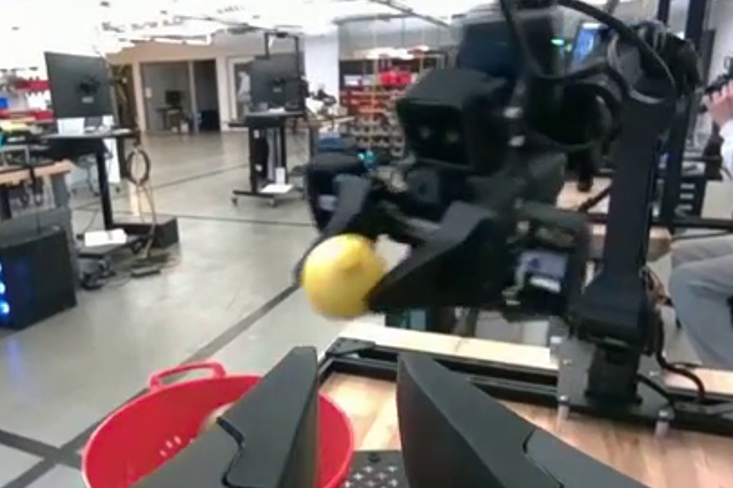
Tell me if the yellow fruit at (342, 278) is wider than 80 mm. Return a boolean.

False

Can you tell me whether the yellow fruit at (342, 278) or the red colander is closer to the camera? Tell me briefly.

The yellow fruit, I think.

